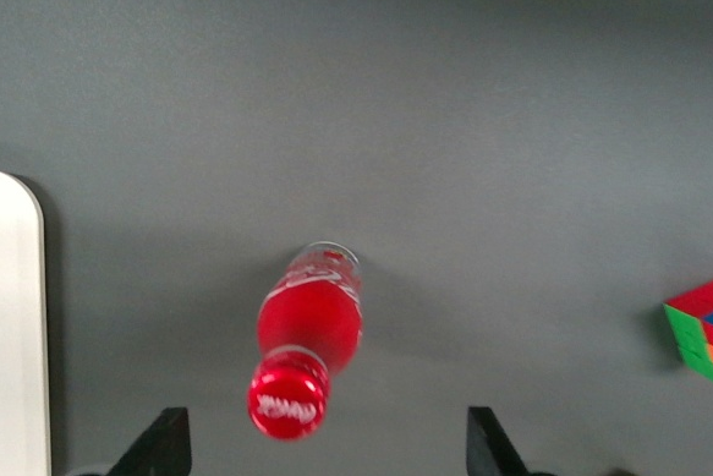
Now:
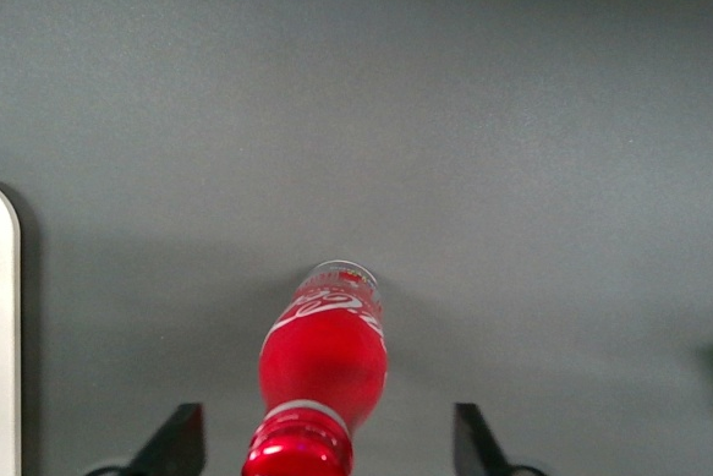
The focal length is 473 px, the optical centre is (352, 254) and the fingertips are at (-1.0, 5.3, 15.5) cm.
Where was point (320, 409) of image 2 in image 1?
[305, 352]
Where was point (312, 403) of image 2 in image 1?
[299, 347]
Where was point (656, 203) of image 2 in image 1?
[599, 189]
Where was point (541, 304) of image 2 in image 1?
[501, 278]
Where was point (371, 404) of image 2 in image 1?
[348, 356]
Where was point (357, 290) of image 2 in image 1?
[338, 266]
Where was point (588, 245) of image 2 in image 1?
[541, 226]
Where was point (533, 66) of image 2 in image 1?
[492, 69]
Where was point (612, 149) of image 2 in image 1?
[559, 142]
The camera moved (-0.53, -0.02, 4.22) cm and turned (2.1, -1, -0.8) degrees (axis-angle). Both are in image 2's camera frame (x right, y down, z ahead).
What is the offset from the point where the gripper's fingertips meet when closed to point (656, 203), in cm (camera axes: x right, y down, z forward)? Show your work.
Match in image 1: (599, 189)
Lens distortion: small
Without the rotation = (599, 189) rotated by (-2.1, 1, 0.8) degrees = (609, 210)
Disparity in x = 609 - 656 = -47 px
Pixels from centre = 609 - 352 = 257 px
Depth = (focal length * move right - pixels from centre * move ahead) / disparity = (473 * (-0.53) - 257 * 4.22) / (-47) = (-250.69 - 1084.54) / (-47) = -1335.23 / (-47) = 28.4 cm
Right of the camera: about 18.5 cm
Down from the camera: about -3.0 cm
Offset = (right, down, depth) - fingertips = (18.5, -3.0, 28.4) - (-1.0, 5.3, 15.5) = (19.5, -8.3, 12.9) cm
Between the fingers? no
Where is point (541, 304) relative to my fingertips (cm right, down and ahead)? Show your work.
Match in image 1: (501, 278)
Lens distortion: small
Without the rotation = (501, 278) rotated by (-2.1, 1, 0.8) degrees = (510, 298)
Disparity in x = 510 - 541 = -31 px
Pixels from centre = 510 - 352 = 158 px
Depth = (focal length * move right - pixels from centre * move ahead) / disparity = (473 * (-0.53) - 158 * 4.22) / (-31) = (-250.69 - 666.76) / (-31) = -917.45 / (-31) = 29.6 cm
Right of the camera = (x - centre x) * depth / focal length = (541 - 352) * 29.6 / 473 = 11.8 cm
Down from the camera = (y - centre y) * depth / focal length = (304 - 254) * 29.6 / 473 = 3.1 cm
Offset = (right, down, depth) - fingertips = (11.8, 3.1, 29.6) - (-1.0, 5.3, 15.5) = (12.8, -2.2, 14.1) cm
Between the fingers? no
